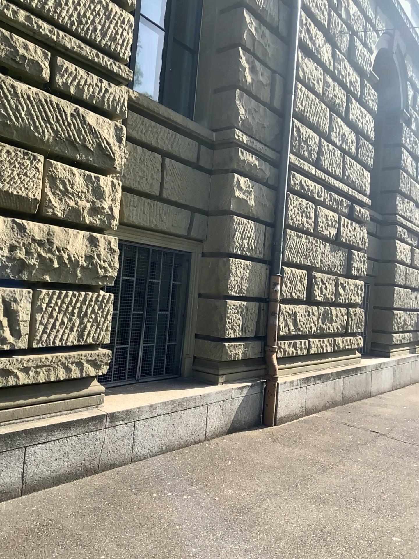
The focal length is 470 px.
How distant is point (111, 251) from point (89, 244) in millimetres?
242

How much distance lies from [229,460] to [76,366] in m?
1.72

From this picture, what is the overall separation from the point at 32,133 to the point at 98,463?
2696mm

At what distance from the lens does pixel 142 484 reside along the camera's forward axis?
12.1ft

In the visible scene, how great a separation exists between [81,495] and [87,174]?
2.49 meters

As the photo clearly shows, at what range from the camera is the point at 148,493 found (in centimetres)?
356

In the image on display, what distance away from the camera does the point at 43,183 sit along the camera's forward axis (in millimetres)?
3570

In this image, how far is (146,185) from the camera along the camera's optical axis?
494cm

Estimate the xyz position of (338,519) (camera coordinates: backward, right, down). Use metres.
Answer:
(-3.51, 0.98, 1.85)

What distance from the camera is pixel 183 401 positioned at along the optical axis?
475 centimetres

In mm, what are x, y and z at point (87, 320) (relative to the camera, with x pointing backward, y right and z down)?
(-3941, -1026, 402)

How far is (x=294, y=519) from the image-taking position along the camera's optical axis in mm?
3441

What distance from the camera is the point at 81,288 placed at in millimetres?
3879

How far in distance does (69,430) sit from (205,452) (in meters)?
1.53

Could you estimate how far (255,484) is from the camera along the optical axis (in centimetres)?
392

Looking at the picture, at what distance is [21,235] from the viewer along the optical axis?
3.43 m

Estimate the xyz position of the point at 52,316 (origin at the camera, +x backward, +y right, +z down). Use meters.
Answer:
(-3.67, -1.23, 0.34)
